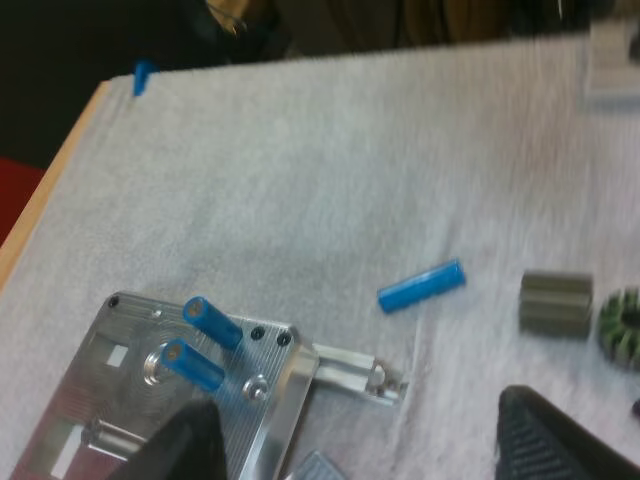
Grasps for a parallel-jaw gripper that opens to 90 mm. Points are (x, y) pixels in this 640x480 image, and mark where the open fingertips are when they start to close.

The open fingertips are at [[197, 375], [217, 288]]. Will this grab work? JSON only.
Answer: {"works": false, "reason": "blocked"}

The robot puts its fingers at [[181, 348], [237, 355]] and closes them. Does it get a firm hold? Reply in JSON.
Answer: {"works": false, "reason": "blocked"}

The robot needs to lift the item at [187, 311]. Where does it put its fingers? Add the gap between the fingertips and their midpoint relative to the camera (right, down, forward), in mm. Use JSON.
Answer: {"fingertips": [[192, 328], [242, 332]], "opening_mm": 41, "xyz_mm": [-78, 54, 410]}

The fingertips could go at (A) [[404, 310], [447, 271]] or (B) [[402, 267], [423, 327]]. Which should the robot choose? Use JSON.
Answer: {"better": "B", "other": "too_narrow"}

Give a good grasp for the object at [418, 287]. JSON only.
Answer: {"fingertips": [[415, 271], [431, 314]]}

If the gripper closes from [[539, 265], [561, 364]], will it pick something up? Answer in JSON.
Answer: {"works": true}

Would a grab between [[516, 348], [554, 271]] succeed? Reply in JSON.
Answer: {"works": true}

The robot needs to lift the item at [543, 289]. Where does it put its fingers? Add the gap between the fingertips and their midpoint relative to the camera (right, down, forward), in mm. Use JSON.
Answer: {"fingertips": [[545, 357], [573, 273]], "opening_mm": 63, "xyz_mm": [147, 41, 397]}

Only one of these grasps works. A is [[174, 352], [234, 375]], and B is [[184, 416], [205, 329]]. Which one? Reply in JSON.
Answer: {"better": "A", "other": "blocked"}

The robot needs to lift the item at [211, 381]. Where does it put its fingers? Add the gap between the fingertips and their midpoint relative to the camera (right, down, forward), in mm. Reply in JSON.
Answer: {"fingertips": [[196, 402], [200, 342]], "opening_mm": 42, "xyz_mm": [-87, 78, 397]}

